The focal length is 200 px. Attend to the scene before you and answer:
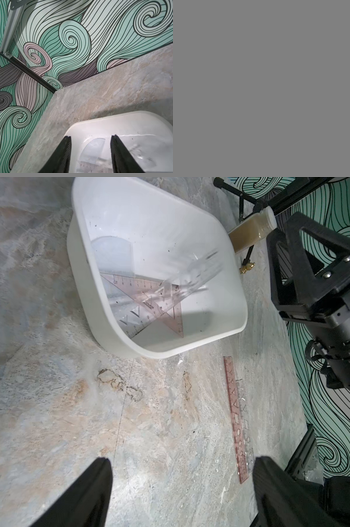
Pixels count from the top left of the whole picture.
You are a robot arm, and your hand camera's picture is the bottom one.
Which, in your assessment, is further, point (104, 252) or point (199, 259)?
point (199, 259)

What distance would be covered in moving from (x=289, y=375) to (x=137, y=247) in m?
0.557

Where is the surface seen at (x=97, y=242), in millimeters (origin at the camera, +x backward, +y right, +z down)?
(-224, -85, -114)

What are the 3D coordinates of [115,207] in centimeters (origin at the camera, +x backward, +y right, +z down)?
(-21.8, -6.5, -14.7)

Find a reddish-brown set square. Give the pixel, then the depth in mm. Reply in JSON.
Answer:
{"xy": [164, 306], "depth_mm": 276}

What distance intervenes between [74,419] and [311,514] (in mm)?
181

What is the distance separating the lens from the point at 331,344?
224 millimetres

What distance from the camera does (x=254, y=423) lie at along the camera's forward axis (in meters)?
0.399

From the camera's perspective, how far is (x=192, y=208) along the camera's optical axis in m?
0.249

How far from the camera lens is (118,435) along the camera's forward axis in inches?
8.04

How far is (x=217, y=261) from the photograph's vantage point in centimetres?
31.6

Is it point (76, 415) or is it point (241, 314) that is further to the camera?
point (241, 314)

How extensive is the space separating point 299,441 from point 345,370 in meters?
0.443

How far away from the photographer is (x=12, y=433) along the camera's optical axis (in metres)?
0.151

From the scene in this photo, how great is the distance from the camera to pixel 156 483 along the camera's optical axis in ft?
0.740

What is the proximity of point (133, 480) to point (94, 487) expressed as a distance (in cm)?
15.1

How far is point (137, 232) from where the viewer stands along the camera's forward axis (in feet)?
0.843

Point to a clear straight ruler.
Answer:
(194, 270)

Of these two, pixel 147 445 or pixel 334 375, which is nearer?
pixel 147 445
